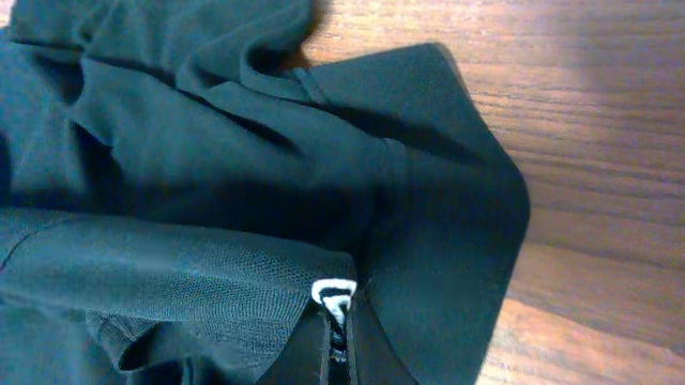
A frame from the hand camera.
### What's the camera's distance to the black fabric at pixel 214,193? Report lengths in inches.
7.5 in.

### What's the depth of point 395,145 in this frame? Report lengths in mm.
165 mm.

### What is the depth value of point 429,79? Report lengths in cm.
17.6 cm.

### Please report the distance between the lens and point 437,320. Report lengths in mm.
155 mm.

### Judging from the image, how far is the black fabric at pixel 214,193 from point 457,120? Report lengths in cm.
13.2 cm.

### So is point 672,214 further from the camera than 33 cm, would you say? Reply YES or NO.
NO.

